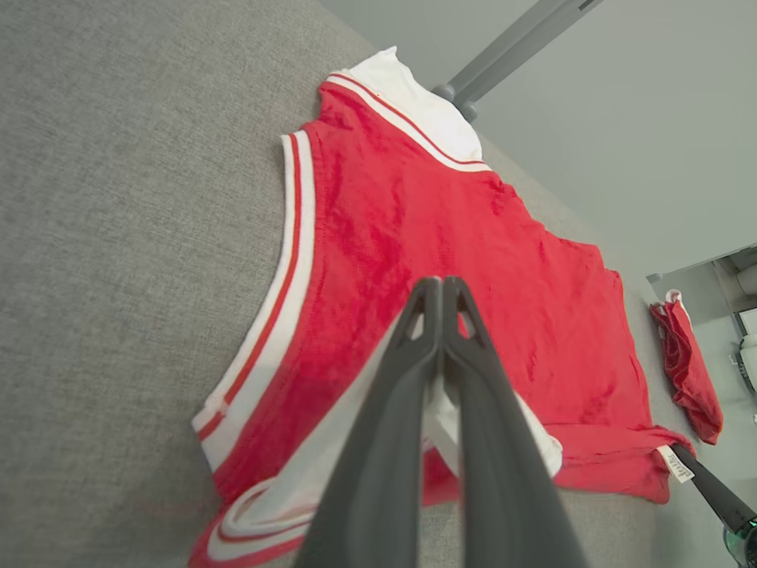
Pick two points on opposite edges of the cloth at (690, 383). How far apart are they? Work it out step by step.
True size ≈ 20.0 cm
Opposite edges: (662, 303), (711, 444)
Size in the image = √((711 - 662)² + (444 - 303)²) = 149 px
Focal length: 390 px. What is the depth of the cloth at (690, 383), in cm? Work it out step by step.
Depth = focal length · true size / size in the image = 390 · 20.0 / 149 = 52.3 cm
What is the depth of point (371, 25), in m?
0.598
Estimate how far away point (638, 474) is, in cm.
33.9
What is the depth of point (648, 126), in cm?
77.4
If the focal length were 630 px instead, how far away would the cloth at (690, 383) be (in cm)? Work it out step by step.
Depth = focal length · true size / size in the image = 630 · 20.0 / 149 = 84.6 cm
